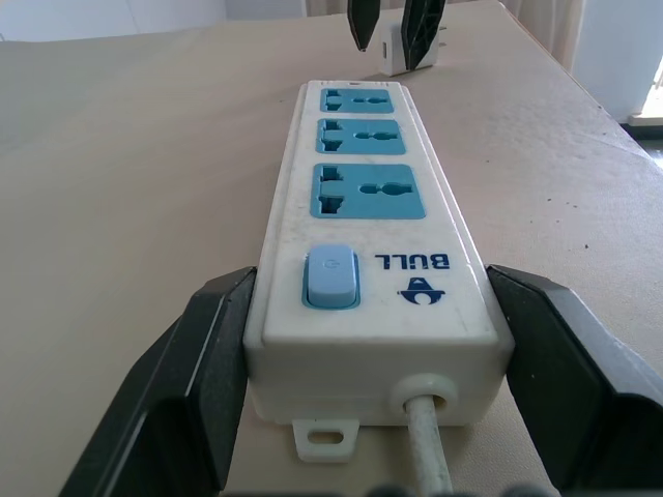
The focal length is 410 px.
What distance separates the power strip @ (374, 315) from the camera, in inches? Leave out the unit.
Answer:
3.4
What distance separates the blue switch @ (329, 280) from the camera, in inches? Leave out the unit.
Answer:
3.6
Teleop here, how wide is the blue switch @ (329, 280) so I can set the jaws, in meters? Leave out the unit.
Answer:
0.012
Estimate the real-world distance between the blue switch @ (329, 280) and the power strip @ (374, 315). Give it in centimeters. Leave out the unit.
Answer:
1.2
